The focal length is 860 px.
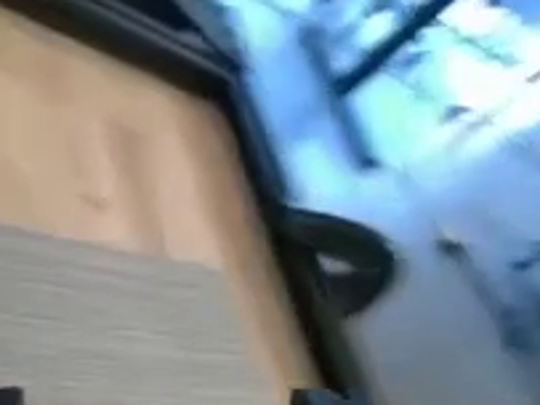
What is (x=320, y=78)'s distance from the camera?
11.338 feet

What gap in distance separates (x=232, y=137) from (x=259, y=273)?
102 mm

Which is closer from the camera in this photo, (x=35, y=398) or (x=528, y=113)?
(x=35, y=398)

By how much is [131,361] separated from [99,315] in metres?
0.022

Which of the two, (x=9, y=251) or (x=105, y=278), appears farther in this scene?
(x=105, y=278)

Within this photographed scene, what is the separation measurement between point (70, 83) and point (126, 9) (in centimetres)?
7.6

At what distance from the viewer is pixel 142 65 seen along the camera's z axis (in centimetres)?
48.2

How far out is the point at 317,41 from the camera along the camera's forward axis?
12.109 ft

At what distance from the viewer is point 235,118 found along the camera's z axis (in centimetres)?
51.1

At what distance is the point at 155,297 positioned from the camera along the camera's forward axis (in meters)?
0.364

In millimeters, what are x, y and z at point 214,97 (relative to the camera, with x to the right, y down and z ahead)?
(-35, -61, 519)

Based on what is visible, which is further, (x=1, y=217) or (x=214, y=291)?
(x=214, y=291)

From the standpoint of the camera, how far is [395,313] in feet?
8.659

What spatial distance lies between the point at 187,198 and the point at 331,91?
3047 mm

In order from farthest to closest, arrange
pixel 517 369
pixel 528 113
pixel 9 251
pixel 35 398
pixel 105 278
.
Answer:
pixel 528 113 → pixel 517 369 → pixel 105 278 → pixel 9 251 → pixel 35 398

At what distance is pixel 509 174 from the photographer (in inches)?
172.62

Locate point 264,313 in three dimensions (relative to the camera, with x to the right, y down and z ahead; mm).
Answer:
(-4, 53, 419)

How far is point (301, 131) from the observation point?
3.026m

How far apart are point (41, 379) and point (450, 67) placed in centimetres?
426.1

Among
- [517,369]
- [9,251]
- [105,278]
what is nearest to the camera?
[9,251]

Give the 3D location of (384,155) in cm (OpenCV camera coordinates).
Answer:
(40.4, -16.7, 341.9)

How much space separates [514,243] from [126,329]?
3611mm

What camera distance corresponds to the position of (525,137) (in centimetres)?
493.3
